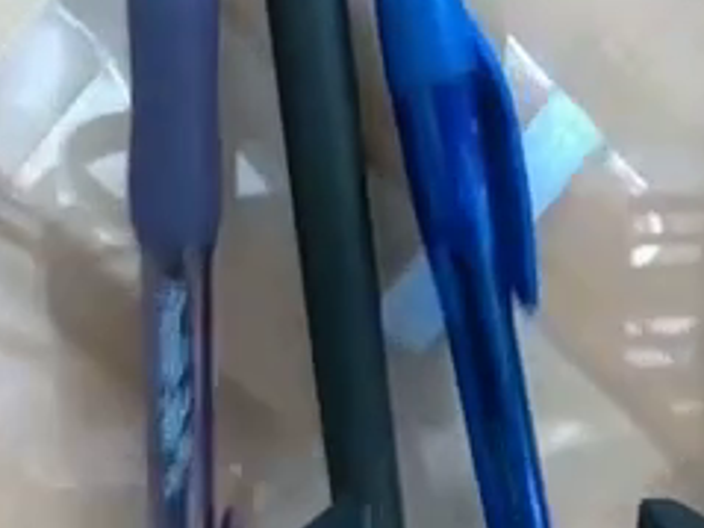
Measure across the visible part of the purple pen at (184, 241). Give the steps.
True size ≈ 1.0 cm
Endpoints: (138, 243), (217, 241)
Apparent size = sqrt((217 - 138)^2 + (243 - 241)^2) = 79 px
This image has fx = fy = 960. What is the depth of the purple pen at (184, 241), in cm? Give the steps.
Distance = focal length * true size / apparent size = 960 * 1.0 / 79 = 12.2 cm
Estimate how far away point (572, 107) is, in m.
0.129
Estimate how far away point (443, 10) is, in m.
0.115
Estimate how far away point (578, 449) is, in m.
0.143
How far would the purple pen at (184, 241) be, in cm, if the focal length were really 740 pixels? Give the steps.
Distance = focal length * true size / apparent size = 740 * 1.0 / 79 = 9.4 cm
